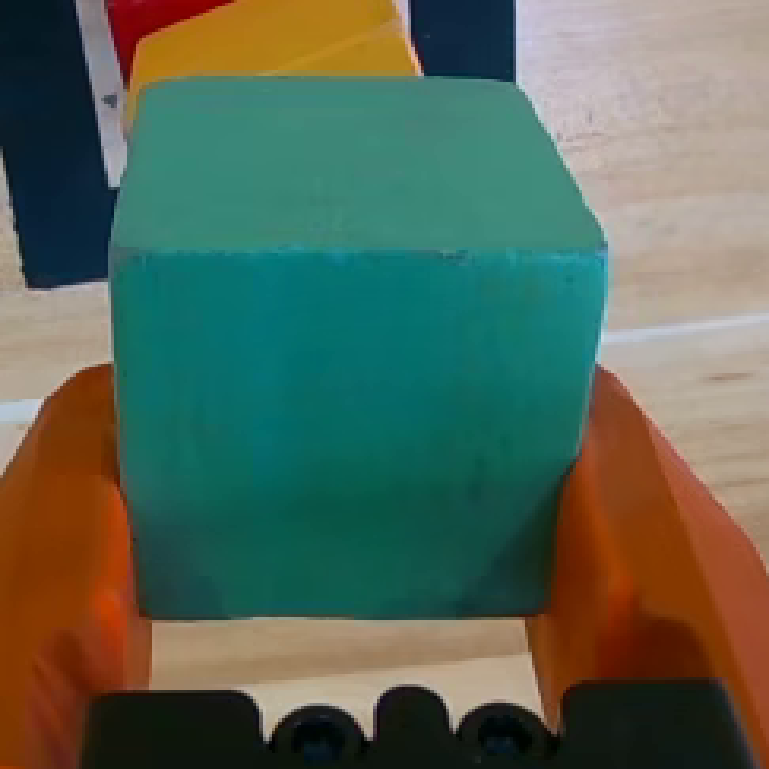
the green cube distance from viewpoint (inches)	4
